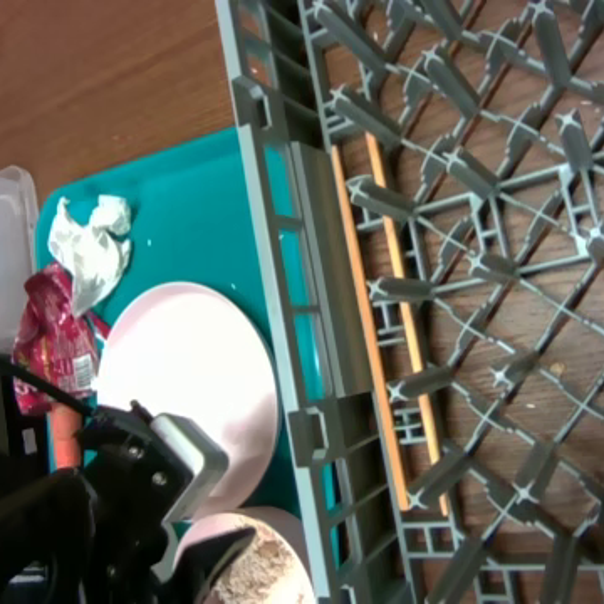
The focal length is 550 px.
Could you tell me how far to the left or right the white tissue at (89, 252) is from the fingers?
22.3cm left

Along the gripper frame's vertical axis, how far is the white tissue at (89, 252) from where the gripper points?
8.4cm down

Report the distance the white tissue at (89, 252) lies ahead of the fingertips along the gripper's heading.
36.4cm

